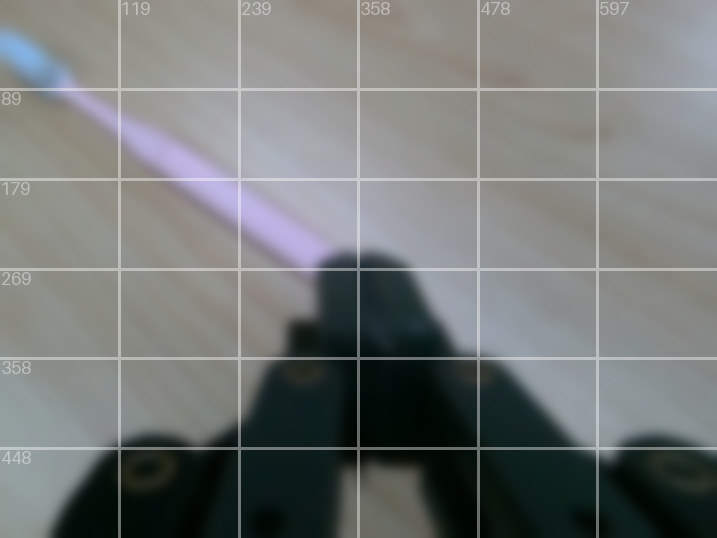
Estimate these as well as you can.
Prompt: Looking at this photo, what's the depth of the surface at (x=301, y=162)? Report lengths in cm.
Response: 16.3 cm

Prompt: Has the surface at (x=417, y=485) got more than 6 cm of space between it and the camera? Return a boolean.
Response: true

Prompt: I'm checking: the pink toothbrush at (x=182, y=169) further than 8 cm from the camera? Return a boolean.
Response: true

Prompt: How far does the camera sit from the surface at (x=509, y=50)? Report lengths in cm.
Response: 17.1 cm

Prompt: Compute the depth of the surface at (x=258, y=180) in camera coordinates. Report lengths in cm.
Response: 16.2 cm

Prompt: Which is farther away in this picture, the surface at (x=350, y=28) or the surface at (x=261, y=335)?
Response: the surface at (x=350, y=28)

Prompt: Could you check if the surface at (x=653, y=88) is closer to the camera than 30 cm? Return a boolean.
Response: true

